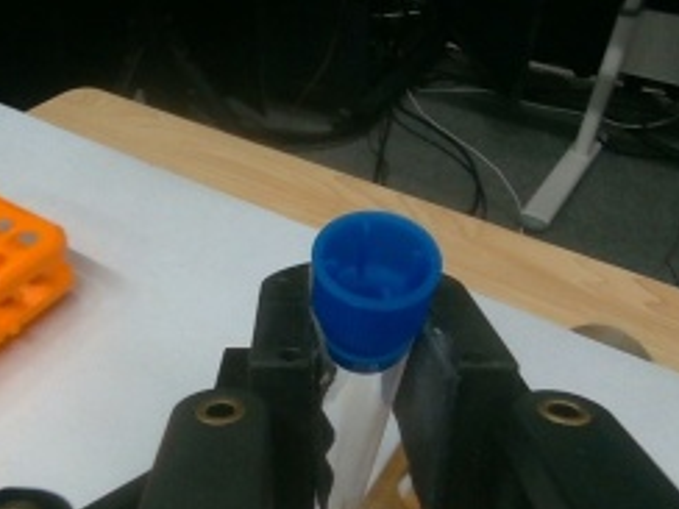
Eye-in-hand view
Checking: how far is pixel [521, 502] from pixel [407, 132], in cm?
My estimate is 179.9cm.

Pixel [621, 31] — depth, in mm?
Approximately 1463mm.

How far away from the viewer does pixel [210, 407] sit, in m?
Close to 0.070m.

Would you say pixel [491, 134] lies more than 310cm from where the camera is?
no

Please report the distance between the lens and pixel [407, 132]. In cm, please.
It's about 181.8cm away.

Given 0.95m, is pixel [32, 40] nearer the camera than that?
no

